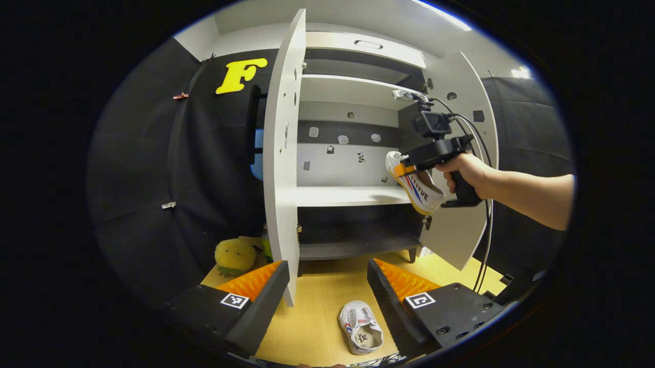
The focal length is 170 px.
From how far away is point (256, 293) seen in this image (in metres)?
0.083

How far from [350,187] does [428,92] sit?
0.569m

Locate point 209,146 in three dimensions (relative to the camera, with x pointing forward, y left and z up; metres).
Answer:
(0.676, 0.617, 0.228)

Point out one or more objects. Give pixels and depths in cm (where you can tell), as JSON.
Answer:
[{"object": "black booth wall", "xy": [154, 179]}, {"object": "shoe", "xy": [417, 184]}, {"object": "yellow plush toy", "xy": [234, 255], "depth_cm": 46.6}, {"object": "yellow table", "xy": [317, 312]}]

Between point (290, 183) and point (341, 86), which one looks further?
point (341, 86)

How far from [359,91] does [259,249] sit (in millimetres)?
873

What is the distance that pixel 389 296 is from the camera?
0.078 meters

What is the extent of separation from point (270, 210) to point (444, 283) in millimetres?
645

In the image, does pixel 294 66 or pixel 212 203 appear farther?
pixel 212 203

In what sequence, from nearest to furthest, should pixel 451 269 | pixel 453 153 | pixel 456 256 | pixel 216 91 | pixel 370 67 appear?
1. pixel 453 153
2. pixel 456 256
3. pixel 451 269
4. pixel 370 67
5. pixel 216 91

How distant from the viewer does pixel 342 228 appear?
66.1 cm

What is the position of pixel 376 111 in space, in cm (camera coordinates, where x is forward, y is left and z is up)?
(69.4, -24.1, 40.1)

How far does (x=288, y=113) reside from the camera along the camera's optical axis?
0.261 m

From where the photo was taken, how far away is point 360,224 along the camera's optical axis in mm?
699

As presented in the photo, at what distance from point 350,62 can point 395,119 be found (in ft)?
1.278

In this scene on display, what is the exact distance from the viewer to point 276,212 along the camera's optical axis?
0.684ft

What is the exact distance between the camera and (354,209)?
0.752 metres

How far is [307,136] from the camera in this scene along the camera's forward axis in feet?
2.276
